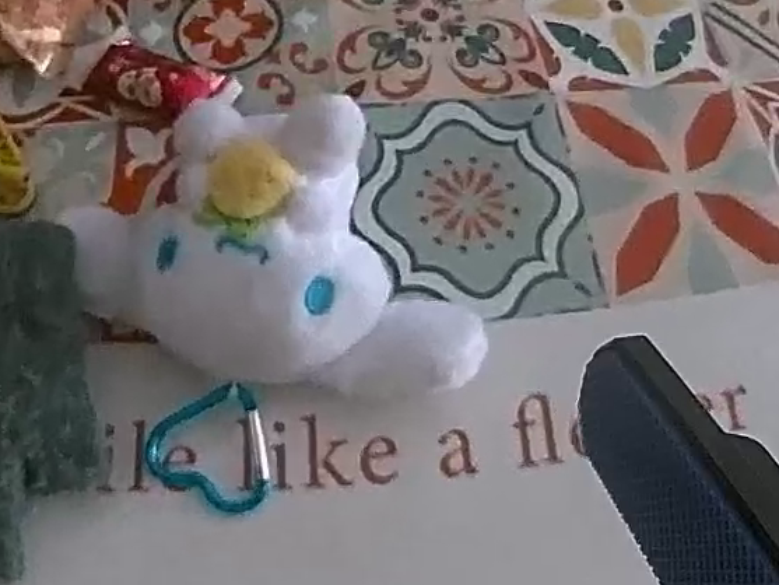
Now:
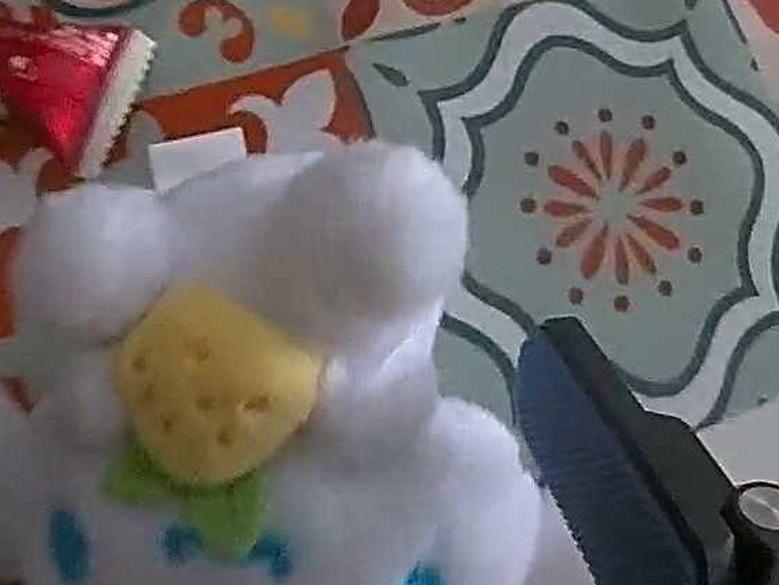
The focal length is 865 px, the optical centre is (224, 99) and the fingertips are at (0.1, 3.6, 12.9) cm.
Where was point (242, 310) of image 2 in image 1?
[271, 147]
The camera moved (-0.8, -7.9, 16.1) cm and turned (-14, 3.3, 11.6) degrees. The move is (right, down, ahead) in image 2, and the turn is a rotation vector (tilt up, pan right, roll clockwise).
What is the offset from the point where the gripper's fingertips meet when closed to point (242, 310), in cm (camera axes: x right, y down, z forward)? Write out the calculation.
In image 1: (271, 147)
Lens distortion: small
Corrected for the turn = (271, 147) rotated by (14, -3.3, -11.6) degrees = (209, -70)
Parallax in y = -70 - 310 = -380 px
Pixels from centre = -70 - 99 = -169 px
Depth = (focal length * move down - pixels from centre * move ahead) / parallax = (865 * (-7.9) - (-169) * 16.1) / (-380) = (-6833.5 - (-2720.9)) / (-380) = -4112.6 / (-380) = 10.8 cm
Right of the camera = (x - centre x) * depth / focal length = (242 - 224) * 10.8 / 865 = 0.2 cm
Down from the camera = (y - centre y) * depth / focal length = (310 - 99) * 10.8 / 865 = 2.6 cm
Offset = (right, down, depth) - fingertips = (0.2, 2.6, 10.8) - (0.1, 3.6, 12.9) = (0.1, -1.0, -2.1) cm
Between the fingers? maybe
